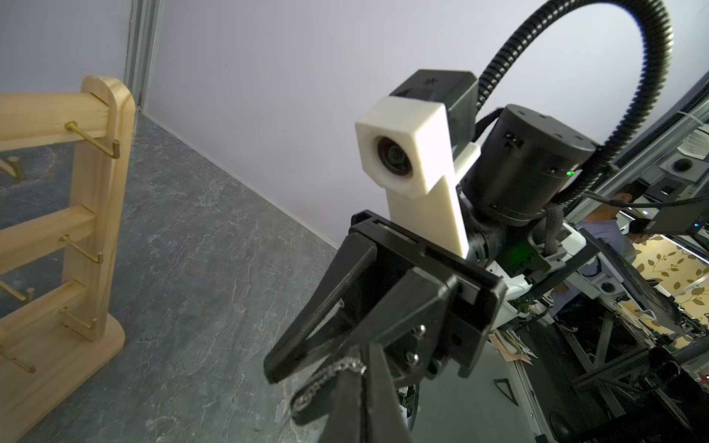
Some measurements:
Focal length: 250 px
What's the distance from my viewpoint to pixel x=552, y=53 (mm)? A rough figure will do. The photo places pixel x=552, y=53 at a depth of 485 mm.
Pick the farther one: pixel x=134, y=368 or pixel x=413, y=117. Comparing pixel x=413, y=117 and pixel x=134, y=368, the more distant object is pixel x=134, y=368.
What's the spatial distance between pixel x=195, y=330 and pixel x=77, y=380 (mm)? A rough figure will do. The vector from pixel x=195, y=330 to pixel x=77, y=380 has a length of 113 mm.
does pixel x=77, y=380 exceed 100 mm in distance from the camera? yep
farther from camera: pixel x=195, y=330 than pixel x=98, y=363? yep
